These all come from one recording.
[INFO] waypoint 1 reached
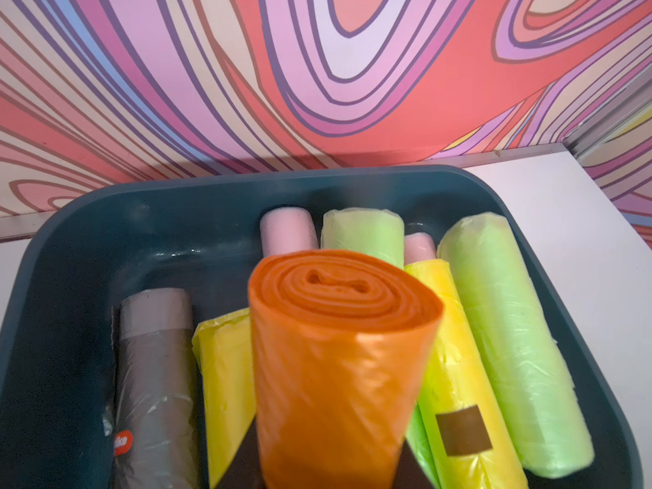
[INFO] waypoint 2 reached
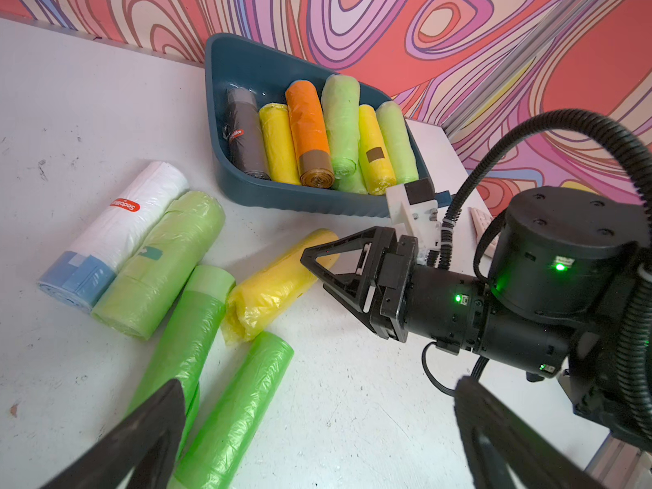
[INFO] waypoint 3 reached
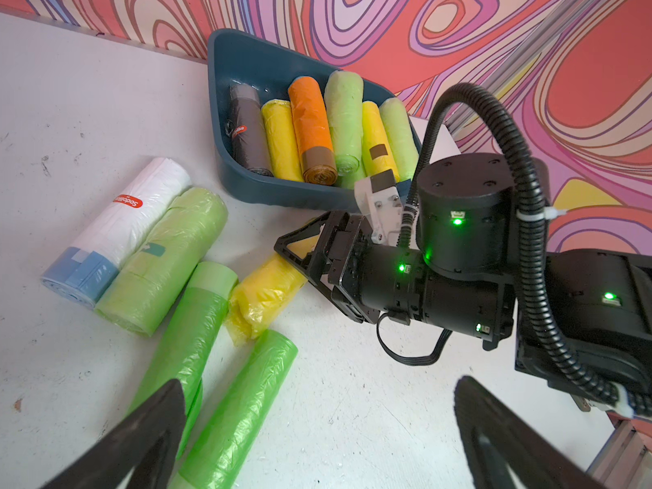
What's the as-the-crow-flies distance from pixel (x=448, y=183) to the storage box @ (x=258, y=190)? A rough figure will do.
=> 21cm
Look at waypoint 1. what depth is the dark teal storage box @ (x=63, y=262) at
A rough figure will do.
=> 16cm
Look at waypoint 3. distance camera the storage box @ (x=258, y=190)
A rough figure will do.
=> 31cm
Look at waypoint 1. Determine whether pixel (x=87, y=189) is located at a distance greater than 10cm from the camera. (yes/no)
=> yes
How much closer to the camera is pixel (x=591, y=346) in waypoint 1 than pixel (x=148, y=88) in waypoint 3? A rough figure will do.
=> 6cm
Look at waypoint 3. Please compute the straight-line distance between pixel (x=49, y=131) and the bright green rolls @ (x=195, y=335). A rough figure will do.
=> 26cm
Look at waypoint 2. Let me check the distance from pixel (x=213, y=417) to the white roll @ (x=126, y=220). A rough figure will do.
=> 18cm
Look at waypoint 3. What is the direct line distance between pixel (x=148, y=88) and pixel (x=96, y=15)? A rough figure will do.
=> 13cm
